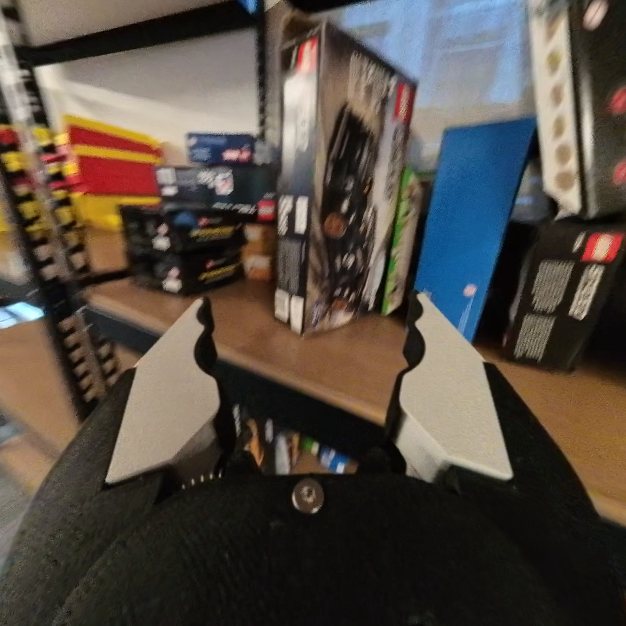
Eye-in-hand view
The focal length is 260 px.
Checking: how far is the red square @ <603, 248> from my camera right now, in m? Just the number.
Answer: 0.221
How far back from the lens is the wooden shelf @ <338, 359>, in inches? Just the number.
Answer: 10.6
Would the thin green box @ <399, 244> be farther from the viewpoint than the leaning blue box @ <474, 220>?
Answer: Yep.
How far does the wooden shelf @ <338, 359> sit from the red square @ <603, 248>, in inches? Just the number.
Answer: 9.6
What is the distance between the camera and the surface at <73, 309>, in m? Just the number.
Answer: 0.449
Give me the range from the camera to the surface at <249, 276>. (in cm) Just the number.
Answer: 48.8
